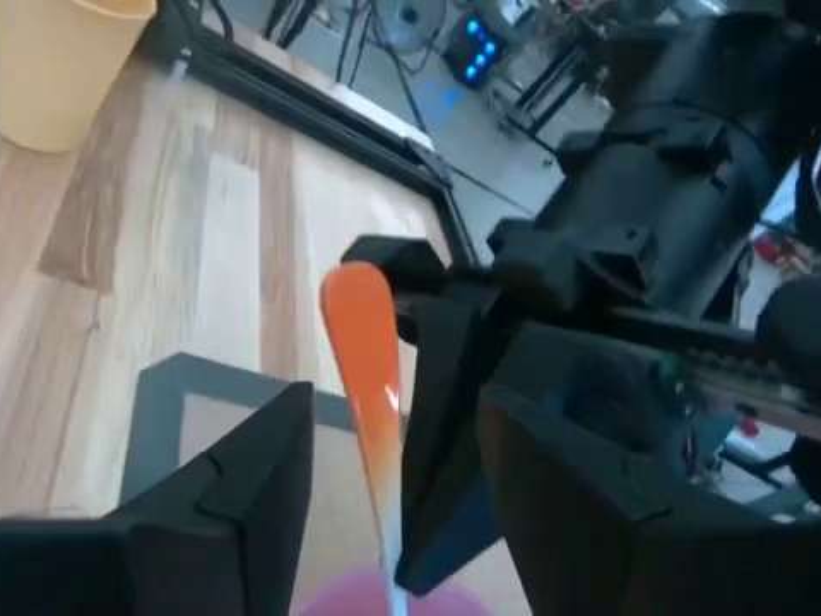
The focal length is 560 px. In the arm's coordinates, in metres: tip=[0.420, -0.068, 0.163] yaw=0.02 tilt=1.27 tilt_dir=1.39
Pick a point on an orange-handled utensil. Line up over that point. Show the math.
Orange-handled utensil: at (356, 300)
Spot straight below the gripper: below the image
Offset right in the image ≈ -0.014 m
Offset up in the image ≈ 0.017 m
Image right, in the arm's axes = (cos(yaw), sin(yaw)) = (cos(0.02), sin(0.02)) = (1.000, 0.020)
Image up, in the arm's axes = (-sin(yaw), cos(yaw)) = (-0.020, 1.000)
Move = offset right · image right + offset up · image up = -0.014 · (1.000, 0.020) + 0.017 · (-0.020, 1.000) = (-0.014, 0.017) m
Goal = tip + move = (0.420, -0.068) + (-0.014, 0.017) = (0.406, -0.051) m
Distance to move = √((-0.014)² + 0.017²) = 0.022 m
Already lined up (within 0.02 m)? 0.022 ≥ 0.02, so no
